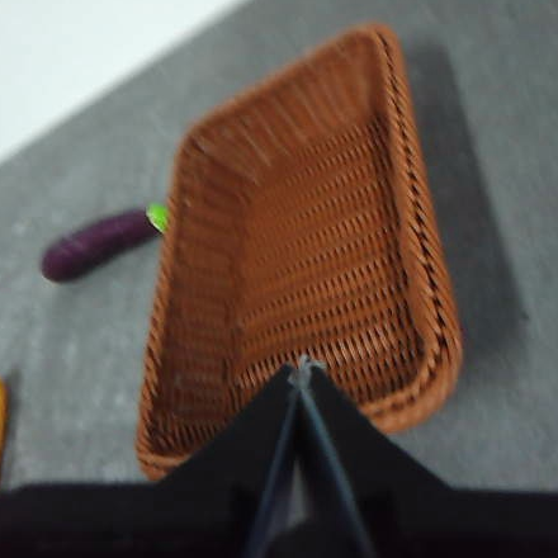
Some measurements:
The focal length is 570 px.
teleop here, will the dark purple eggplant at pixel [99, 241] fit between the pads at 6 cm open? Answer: yes
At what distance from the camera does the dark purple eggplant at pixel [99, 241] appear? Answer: around 52 cm
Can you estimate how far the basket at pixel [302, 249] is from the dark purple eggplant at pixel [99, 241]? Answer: around 22 cm
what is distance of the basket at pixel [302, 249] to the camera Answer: around 40 cm
